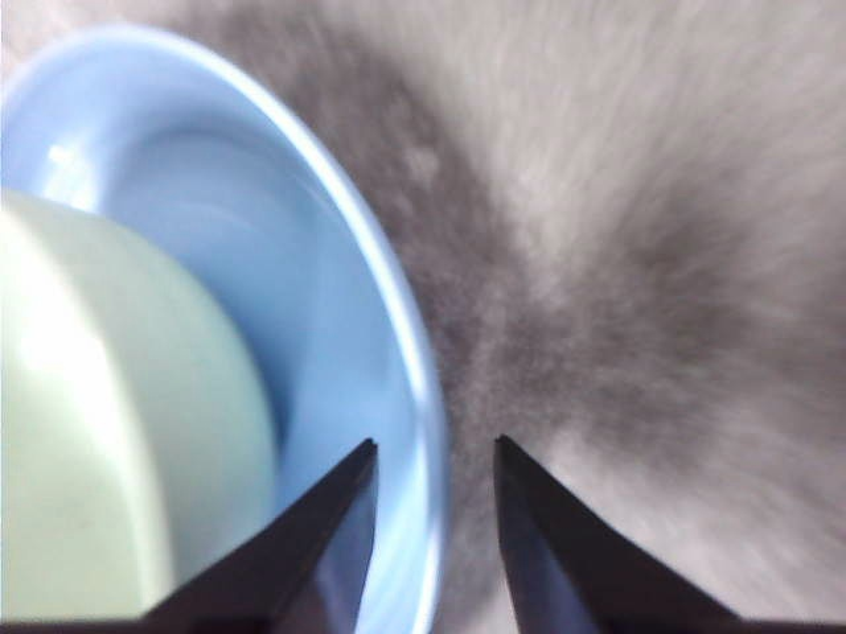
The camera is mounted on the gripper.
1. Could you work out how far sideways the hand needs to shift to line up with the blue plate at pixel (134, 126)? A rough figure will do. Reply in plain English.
The left/right gap between the gripper fingers and the blue plate measures 0.09 m to the left.
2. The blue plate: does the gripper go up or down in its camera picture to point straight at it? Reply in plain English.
Aiming the end effector at the blue plate requires, in the camera image, a move up.
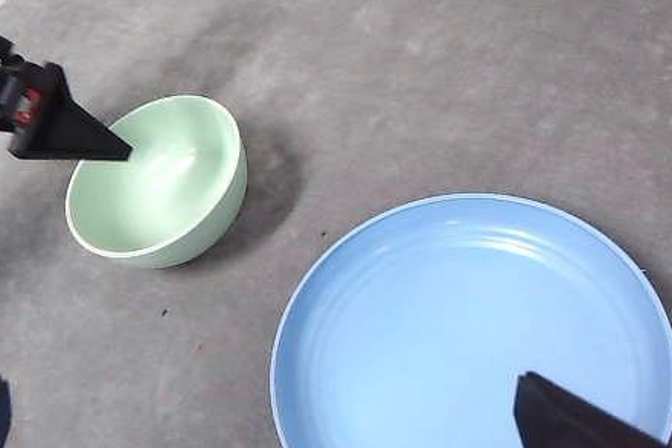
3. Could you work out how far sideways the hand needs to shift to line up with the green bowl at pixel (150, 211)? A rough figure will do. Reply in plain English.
The left/right gap between the gripper fingers and the green bowl measures 0.08 m to the left.
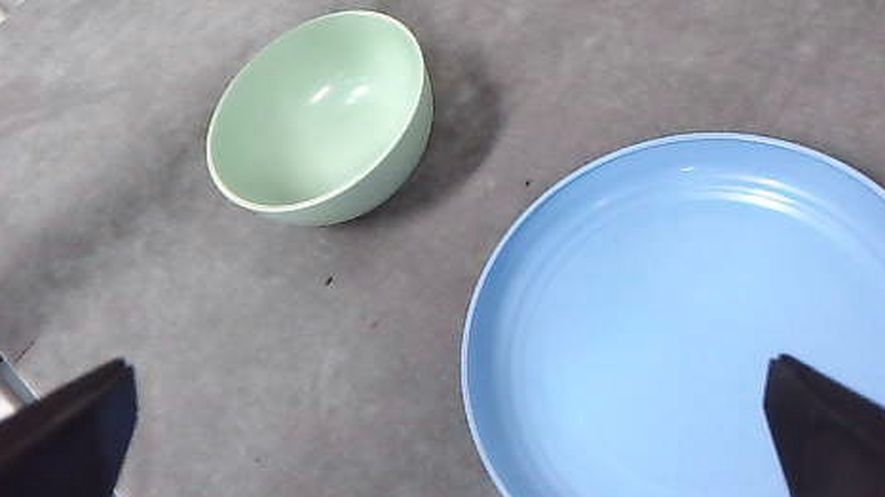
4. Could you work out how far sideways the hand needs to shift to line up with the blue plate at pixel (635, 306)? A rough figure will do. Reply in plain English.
The left/right gap between the gripper fingers and the blue plate measures 0.08 m to the right.
